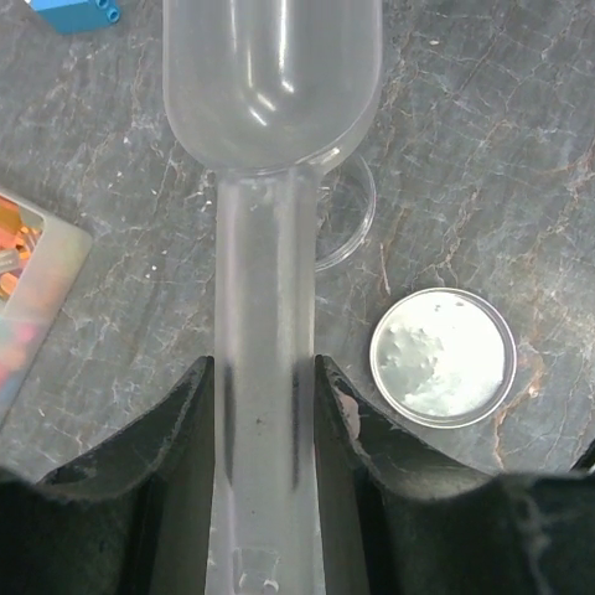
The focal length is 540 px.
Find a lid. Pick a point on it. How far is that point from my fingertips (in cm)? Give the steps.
Where the fingertips would meet: at (265, 366), depth ~ 14.9 cm
Lid: at (440, 346), depth ~ 33.4 cm
Ahead = object depth - fingertip depth = 33.4 - 14.9 = 18.5 cm
Right of the fingertips ~ 10.7 cm
Down from the fingertips ~ 1.1 cm
Straight-line distance = sqrt(ahead**2 + right**2 + down**2) = sqrt(18.5**2 + 10.7**2 + 1.1**2) = 21.4 cm
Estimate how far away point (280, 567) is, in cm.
14.0
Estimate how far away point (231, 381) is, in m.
0.138
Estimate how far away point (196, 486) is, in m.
0.091
